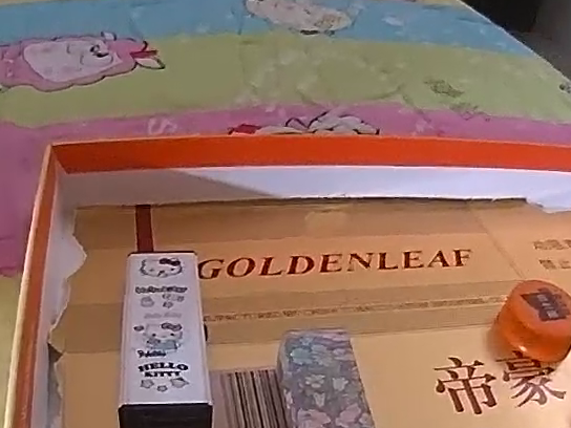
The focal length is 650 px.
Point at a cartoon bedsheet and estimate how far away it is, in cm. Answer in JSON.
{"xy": [253, 52], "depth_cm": 41.7}
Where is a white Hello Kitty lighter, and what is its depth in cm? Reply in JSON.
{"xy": [164, 341], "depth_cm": 18.7}
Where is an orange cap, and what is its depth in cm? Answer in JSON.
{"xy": [538, 317], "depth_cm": 20.9}
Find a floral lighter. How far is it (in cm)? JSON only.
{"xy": [326, 409], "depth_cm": 16.9}
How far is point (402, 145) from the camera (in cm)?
26.7
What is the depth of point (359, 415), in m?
0.168
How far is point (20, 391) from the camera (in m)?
0.158
